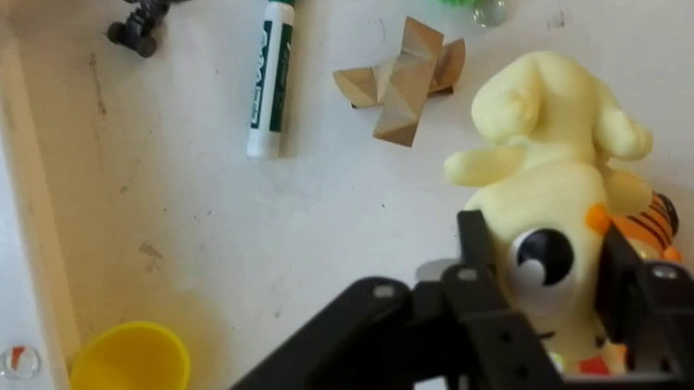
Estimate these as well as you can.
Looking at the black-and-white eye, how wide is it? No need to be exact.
16 millimeters
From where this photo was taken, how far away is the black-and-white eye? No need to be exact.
144 millimeters
